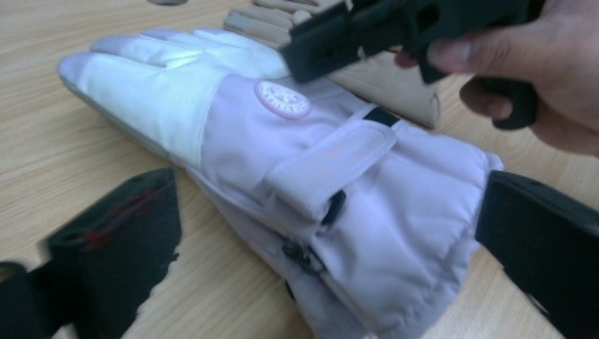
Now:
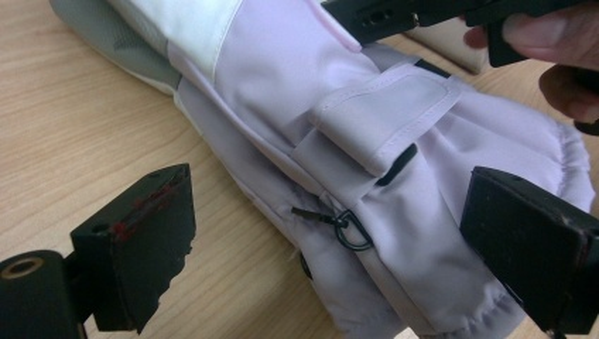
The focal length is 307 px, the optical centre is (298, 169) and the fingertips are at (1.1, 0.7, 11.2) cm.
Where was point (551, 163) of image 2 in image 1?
[474, 189]
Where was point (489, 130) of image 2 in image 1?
[426, 167]
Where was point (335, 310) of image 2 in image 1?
[313, 323]
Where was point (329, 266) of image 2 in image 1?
[307, 289]
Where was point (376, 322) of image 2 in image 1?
[344, 330]
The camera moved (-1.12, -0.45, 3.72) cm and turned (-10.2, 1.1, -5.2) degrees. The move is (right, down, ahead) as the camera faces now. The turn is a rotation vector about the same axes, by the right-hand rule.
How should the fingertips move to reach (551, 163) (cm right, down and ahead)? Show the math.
Same point in image 1: (474, 189)
Lens distortion: small
With the camera's turn undone = (474, 189) rotated by (10.2, -1.1, 5.2) degrees = (466, 150)
Disparity in x = 466 - 551 = -85 px
Pixels from centre = 466 - 298 = 168 px
Depth = (focal length · move right - pixels from centre · move ahead) / disparity = (307 · (-1.12) - 168 · 3.72) / (-85) = (-343.84 - 624.96) / (-85) = -968.8 / (-85) = 11.4 cm
Right of the camera = (x - centre x) · depth / focal length = (551 - 298) · 11.4 / 307 = 9.4 cm
Down from the camera = (y - centre y) · depth / focal length = (163 - 169) · 11.4 / 307 = -0.2 cm
From the fingertips = (right, down, depth) - fingertips = (9.4, -0.2, 11.4) - (1.1, 0.7, 11.2) = (8.3, -0.9, 0.2) cm
Between the fingers? no
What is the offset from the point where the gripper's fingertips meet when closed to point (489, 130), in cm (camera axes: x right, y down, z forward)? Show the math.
Same point in image 1: (426, 167)
Lens distortion: small
With the camera's turn undone = (426, 167) rotated by (10.2, -1.1, 5.2) degrees = (423, 124)
Disparity in x = 423 - 489 = -66 px
Pixels from centre = 423 - 298 = 125 px
Depth = (focal length · move right - pixels from centre · move ahead) / disparity = (307 · (-1.12) - 125 · 3.72) / (-66) = (-343.84 - 465) / (-66) = -808.84 / (-66) = 12.3 cm
Right of the camera ≈ 7.8 cm
Down from the camera ≈ -1.6 cm
From the fingertips = (right, down, depth) - fingertips = (7.8, -1.6, 12.3) - (1.1, 0.7, 11.2) = (6.7, -2.3, 1.1) cm
Between the fingers? no
